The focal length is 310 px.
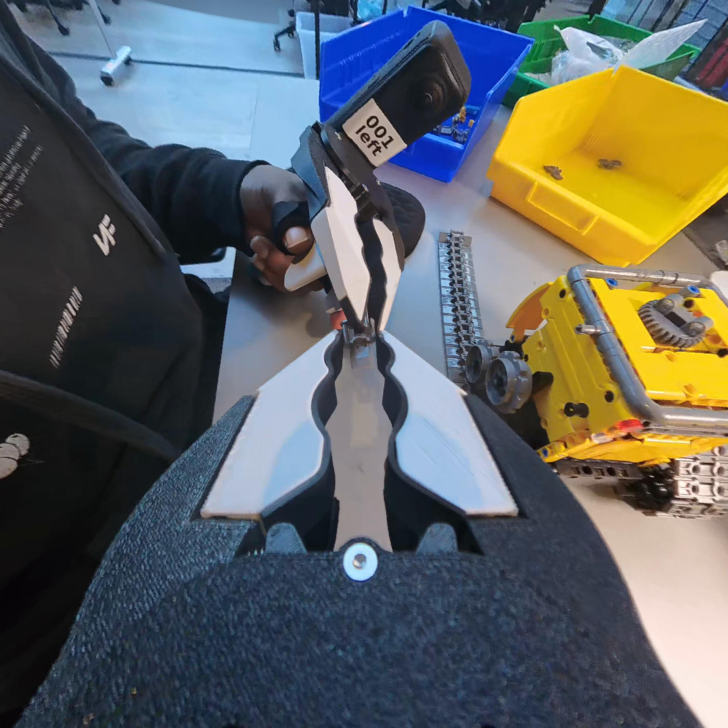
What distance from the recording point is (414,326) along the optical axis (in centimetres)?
28.5

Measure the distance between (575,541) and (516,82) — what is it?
752 mm

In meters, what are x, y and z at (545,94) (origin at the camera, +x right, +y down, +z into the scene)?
(0.212, -0.314, 0.356)

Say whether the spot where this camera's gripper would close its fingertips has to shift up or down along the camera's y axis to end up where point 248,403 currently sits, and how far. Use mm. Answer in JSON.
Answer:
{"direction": "down", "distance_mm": 26}

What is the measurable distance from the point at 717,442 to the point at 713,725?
0.152 metres

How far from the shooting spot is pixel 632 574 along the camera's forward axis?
7.70 inches

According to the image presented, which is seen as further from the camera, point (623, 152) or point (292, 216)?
point (623, 152)

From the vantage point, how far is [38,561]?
15.0cm

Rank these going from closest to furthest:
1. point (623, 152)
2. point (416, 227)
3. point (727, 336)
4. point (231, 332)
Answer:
point (727, 336) < point (231, 332) < point (416, 227) < point (623, 152)

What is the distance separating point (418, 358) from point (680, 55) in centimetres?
90.3

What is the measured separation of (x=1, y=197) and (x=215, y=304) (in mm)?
145

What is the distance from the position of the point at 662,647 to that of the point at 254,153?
59.6 centimetres

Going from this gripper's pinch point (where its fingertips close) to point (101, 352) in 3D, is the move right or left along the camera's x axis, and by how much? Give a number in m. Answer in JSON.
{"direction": "left", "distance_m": 0.152}

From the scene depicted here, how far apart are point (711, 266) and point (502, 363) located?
1.355ft

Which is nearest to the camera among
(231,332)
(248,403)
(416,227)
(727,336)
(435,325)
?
(248,403)

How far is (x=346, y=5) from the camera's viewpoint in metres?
2.114

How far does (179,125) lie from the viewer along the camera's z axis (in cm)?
176.0

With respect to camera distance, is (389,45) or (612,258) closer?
(612,258)

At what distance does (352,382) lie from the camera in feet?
0.814

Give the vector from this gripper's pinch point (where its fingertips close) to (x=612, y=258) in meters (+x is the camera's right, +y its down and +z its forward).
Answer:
(0.281, -0.105, 0.193)

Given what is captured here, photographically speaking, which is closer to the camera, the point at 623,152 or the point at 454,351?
the point at 454,351

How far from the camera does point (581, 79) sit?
389 mm

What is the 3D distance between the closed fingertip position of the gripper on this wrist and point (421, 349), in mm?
130

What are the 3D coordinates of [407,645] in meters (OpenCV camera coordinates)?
(0.006, 0.039, 0.043)

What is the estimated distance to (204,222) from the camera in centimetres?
26.8

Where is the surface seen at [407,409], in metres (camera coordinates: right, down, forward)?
(0.013, 0.013, 0.090)

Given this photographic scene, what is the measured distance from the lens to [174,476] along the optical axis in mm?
70
